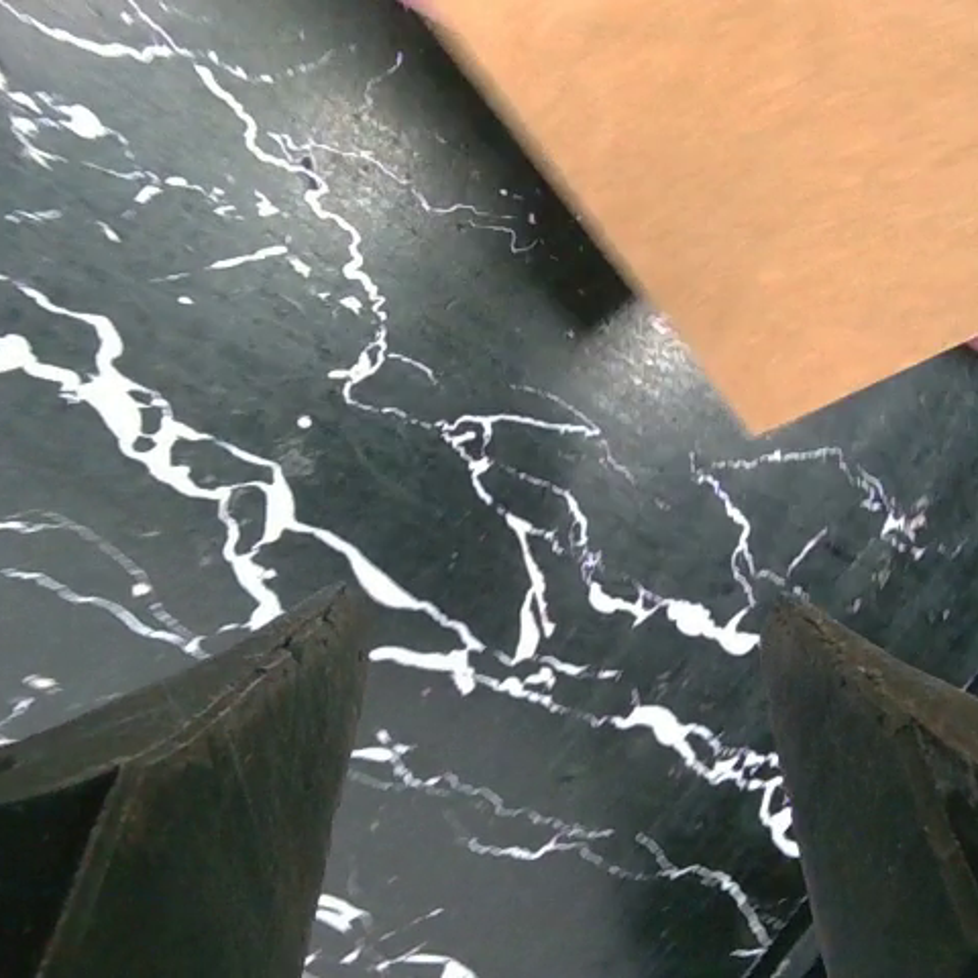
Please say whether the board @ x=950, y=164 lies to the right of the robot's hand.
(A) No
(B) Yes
B
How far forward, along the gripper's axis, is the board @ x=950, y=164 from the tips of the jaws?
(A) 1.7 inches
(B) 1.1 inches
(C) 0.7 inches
B
